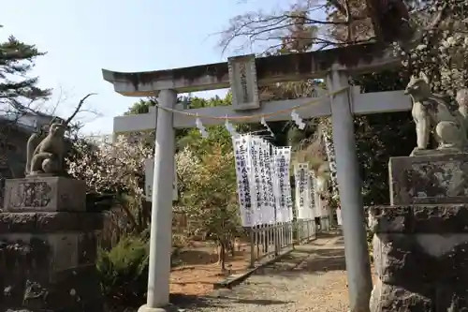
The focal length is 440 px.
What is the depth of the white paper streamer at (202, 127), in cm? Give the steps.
Endpoints: (196, 117), (207, 137)
Real size ≈ 40.9 cm
Size in the image = √((207 - 196)² + (137 - 117)²) = 23 px
Distance from the camera = focal length · real size / size in the image = 440 · 40.9 / 23 = 782.4 cm
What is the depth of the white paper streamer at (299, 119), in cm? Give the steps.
Endpoints: (291, 111), (304, 128)
Real size ≈ 36.3 cm
Size in the image = √((304 - 291)² + (128 - 111)²) = 21 px
Distance from the camera = focal length · real size / size in the image = 440 · 36.3 / 21 = 760.6 cm
